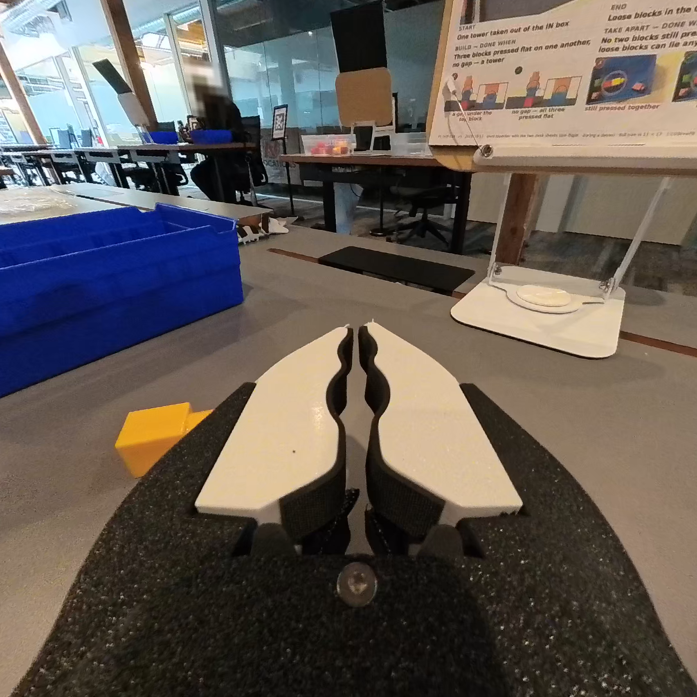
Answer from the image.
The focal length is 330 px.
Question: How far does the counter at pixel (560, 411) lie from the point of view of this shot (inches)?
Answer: It's about 9.9 inches away.

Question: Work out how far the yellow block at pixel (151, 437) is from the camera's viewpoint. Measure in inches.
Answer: Maybe 8.1 inches.

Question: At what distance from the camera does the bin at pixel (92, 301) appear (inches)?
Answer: It's roughly 12.3 inches from the lens.

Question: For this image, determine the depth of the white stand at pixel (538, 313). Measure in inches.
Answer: It's 15.1 inches away.

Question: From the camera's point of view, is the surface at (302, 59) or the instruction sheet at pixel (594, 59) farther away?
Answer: The surface at (302, 59), I'd say.

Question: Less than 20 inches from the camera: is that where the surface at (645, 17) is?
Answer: yep

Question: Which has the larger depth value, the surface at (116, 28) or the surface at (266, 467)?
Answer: That's the surface at (116, 28).

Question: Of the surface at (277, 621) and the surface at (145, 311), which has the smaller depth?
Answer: Looks like the surface at (277, 621).

